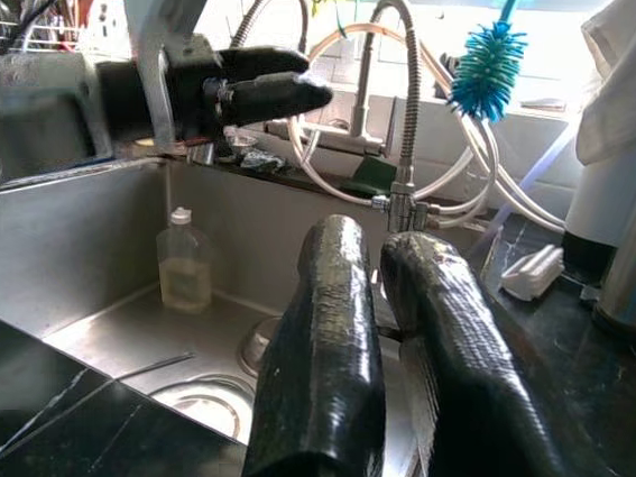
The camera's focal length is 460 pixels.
Prompt: Which is farther out, the spot at pixel (x=237, y=357) or the spot at pixel (x=51, y=457)?
Response: the spot at pixel (x=237, y=357)

Prompt: Which is farther out, the spot at pixel (x=197, y=301) or the spot at pixel (x=125, y=113)?
Response: the spot at pixel (x=197, y=301)

Prompt: Which is farther out, the spot at pixel (x=615, y=222) or the spot at pixel (x=160, y=424)?
Response: the spot at pixel (x=615, y=222)

Prompt: What depth would a depth sensor at the camera report for the spot at pixel (x=549, y=267)?
Response: approx. 0.378 meters

Prompt: How far is the spot at pixel (x=125, y=113) from the spot at pixel (x=615, y=222)?
Response: approx. 0.413 meters

Prompt: Next, the distance between the spot at pixel (x=51, y=457) and the spot at pixel (x=160, y=424).
Response: approx. 0.047 meters

Prompt: Compute the norm of the vector from the spot at pixel (x=549, y=267) to the spot at pixel (x=237, y=357).
Response: approx. 0.427 meters

